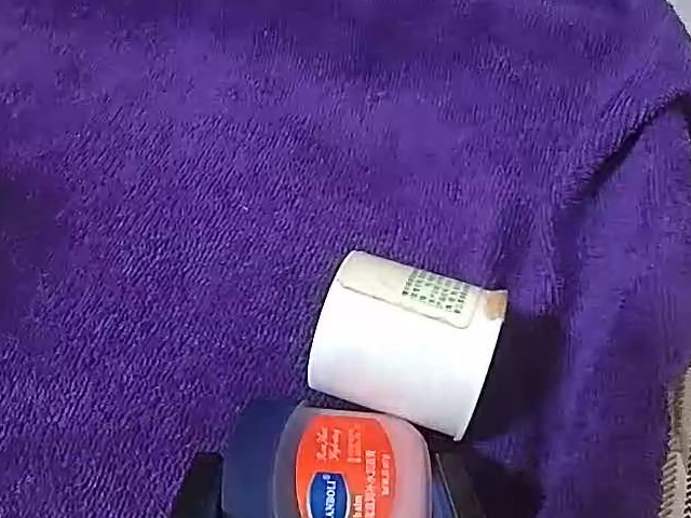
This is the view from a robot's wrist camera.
Two claims: the blue lid is to the left of the white roll, or the blue lid is to the right of the white roll, from the camera's view. Which direction appears in the false claim: right or left?
Right.
After rotating the image a quarter turn to the left, would the blue lid sit below or above the white roll?
Below.
